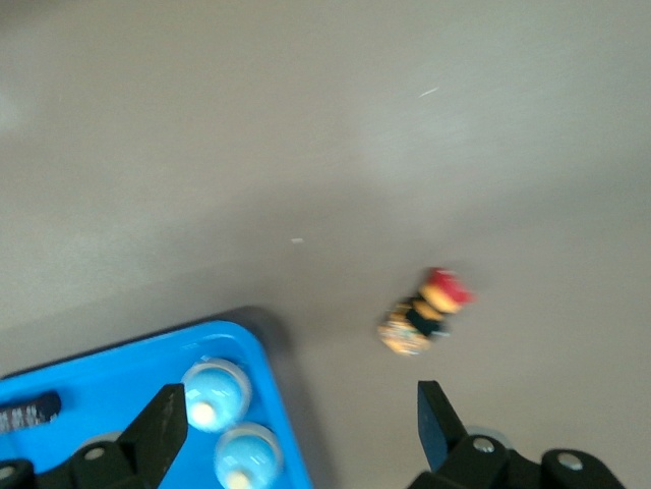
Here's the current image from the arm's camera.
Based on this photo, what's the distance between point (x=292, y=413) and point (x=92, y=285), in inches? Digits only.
9.1

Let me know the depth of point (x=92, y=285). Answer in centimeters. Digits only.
37.8

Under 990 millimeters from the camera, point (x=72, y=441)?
yes

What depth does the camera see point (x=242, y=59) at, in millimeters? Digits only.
330

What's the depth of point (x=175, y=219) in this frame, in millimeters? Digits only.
360

